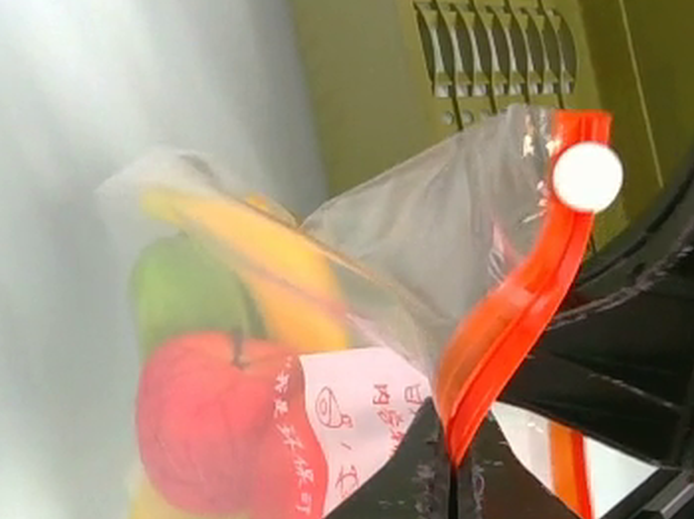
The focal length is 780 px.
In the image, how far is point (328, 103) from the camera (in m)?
0.442

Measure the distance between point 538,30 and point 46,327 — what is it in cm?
37.8

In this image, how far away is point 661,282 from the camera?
0.670 feet

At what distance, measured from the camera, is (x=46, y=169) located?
41.7 centimetres

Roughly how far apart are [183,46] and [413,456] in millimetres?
392

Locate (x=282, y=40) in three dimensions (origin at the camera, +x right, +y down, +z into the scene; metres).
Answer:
(-0.037, -0.131, 0.484)

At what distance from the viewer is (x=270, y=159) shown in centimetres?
46.8

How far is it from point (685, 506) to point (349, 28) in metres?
0.445

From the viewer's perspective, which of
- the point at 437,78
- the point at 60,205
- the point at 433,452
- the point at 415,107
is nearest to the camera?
the point at 433,452

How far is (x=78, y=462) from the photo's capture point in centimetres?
39.5

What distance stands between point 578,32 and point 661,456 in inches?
16.79

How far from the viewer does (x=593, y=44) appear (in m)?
0.565

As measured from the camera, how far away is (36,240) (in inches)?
16.07

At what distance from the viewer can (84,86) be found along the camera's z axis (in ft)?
1.421

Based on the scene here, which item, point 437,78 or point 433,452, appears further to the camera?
point 437,78

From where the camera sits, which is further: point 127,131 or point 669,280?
point 127,131

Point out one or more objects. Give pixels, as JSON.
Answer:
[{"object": "white slider", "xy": [585, 177]}, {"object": "thin orange-red zipper strip", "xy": [510, 298]}]

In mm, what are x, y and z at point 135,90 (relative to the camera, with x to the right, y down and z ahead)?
(-112, -91, 443)
